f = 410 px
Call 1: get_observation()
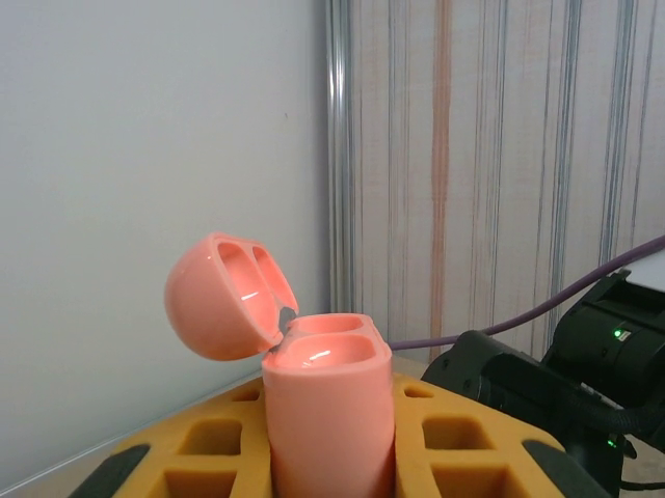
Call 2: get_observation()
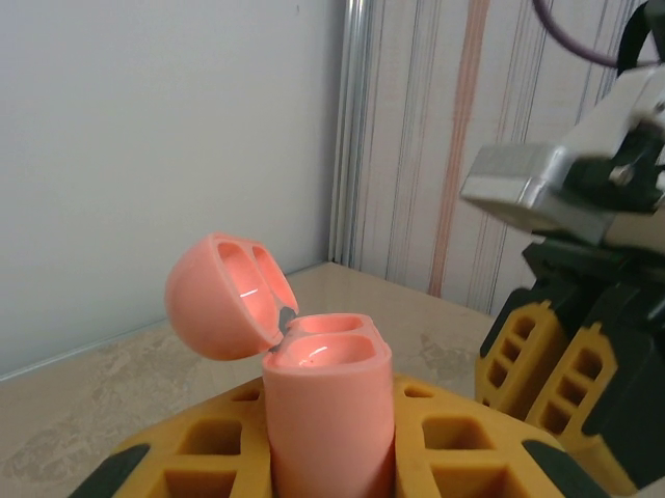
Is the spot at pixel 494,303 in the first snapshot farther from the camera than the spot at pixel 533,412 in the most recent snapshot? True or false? True
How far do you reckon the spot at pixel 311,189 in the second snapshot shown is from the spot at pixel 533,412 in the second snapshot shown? 84.5 centimeters
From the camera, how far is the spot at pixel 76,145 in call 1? 59.5 centimeters
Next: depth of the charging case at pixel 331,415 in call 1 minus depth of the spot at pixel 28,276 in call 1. -51.3 centimeters
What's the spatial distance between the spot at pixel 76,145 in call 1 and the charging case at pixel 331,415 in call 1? 67.9 centimeters
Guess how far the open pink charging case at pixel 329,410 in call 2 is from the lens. 5.6 centimeters
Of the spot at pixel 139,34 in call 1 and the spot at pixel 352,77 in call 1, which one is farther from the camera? The spot at pixel 352,77 in call 1
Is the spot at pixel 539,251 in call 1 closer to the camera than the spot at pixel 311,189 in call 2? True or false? True
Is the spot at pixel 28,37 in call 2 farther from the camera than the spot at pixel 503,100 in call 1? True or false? False
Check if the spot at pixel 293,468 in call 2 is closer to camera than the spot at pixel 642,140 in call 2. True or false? True
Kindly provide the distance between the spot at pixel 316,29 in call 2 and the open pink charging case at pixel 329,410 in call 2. 92.7 centimeters
